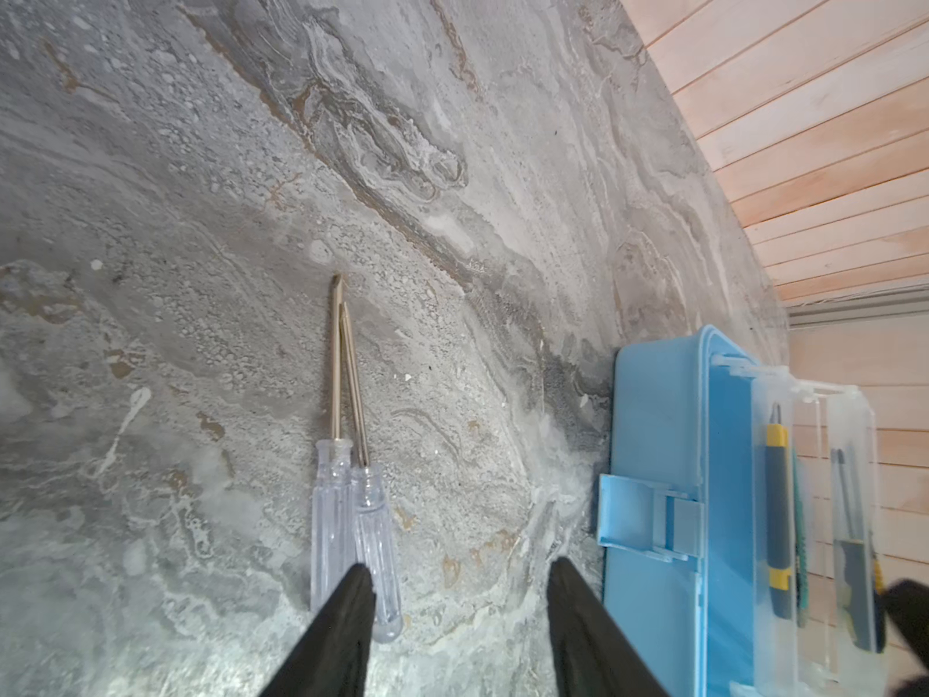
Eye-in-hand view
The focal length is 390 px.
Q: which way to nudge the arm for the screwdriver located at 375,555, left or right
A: left
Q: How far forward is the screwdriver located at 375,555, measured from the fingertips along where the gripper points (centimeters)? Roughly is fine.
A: 7
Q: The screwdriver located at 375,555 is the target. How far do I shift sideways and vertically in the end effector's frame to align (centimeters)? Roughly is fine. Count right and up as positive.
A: -4, -7
